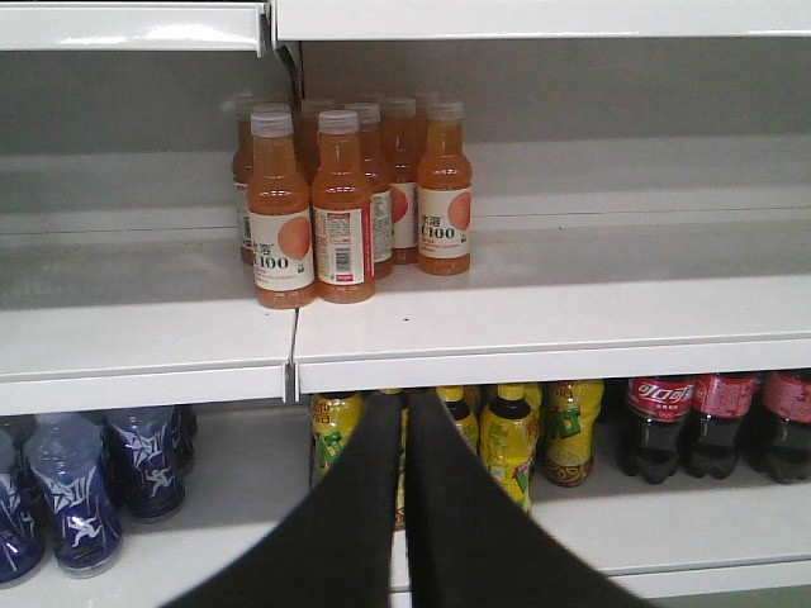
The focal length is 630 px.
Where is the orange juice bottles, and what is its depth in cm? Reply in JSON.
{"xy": [342, 209], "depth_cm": 62.8}
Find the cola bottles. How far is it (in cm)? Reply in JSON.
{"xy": [660, 424], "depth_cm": 80.0}
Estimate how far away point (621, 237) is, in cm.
86.2
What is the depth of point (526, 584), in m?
0.061
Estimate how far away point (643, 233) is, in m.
0.872
